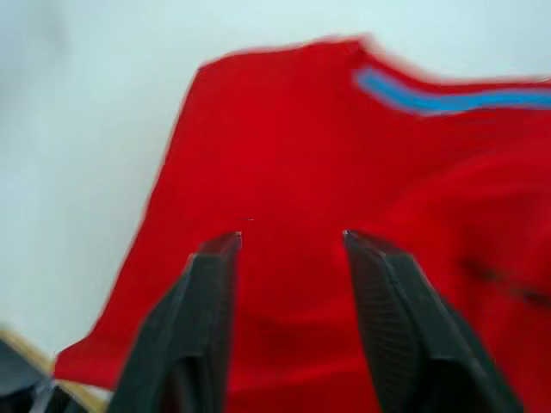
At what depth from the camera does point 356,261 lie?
0.287 feet

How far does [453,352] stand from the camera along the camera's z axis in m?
0.06

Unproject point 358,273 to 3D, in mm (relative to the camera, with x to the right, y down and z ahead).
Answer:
(21, 18, 87)

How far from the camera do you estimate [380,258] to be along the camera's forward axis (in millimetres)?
73

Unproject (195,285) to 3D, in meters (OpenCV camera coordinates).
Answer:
(-0.016, 0.016, 0.068)

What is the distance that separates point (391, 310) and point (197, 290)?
0.04 meters

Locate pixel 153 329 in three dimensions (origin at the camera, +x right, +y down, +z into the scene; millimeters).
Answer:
(-22, 23, 62)

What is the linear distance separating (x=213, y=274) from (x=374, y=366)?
0.137 ft

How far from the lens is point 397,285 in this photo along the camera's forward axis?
0.216 ft

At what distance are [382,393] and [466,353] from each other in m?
0.02

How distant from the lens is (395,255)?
73 mm

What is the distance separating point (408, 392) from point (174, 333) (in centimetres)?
4.4

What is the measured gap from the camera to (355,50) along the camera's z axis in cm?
19.4

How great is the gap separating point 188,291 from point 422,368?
4.5 cm

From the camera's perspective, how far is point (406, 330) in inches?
2.39

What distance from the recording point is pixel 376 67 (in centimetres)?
18.7

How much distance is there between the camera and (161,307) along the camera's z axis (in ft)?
0.21
